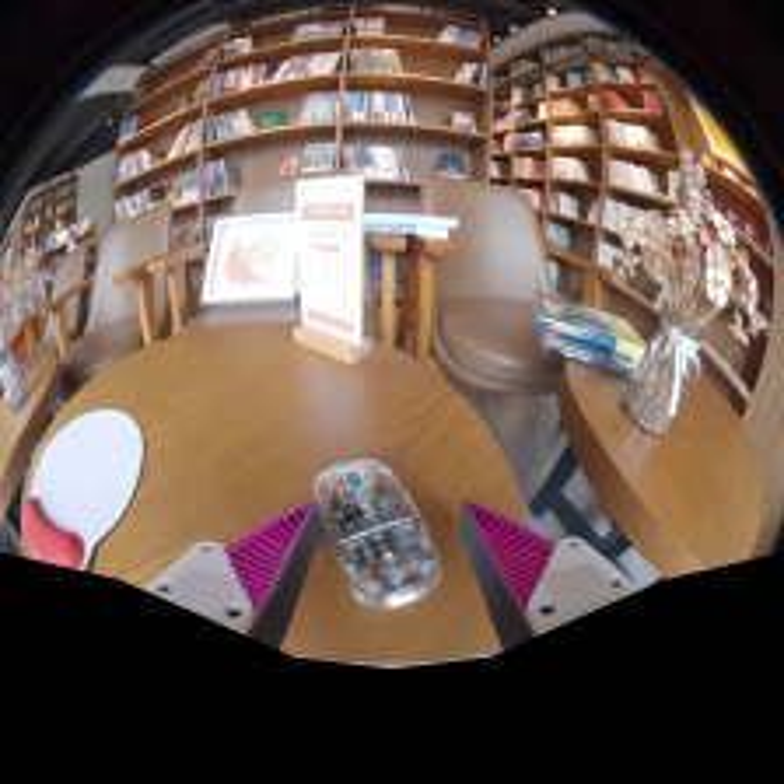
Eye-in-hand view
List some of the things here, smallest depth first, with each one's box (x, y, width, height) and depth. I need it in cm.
white menu sign: [294, 175, 70, 171], 29.4 cm
book: [536, 290, 112, 74], 44.4 cm
brown leather chair: [186, 175, 192, 161], 79.5 cm
framed picture: [203, 214, 95, 90], 79.9 cm
brown leather chair: [424, 175, 136, 221], 95.6 cm
book: [301, 144, 35, 31], 132.4 cm
book: [276, 154, 25, 21], 150.2 cm
book: [438, 154, 28, 24], 151.2 cm
book: [546, 220, 24, 32], 233.3 cm

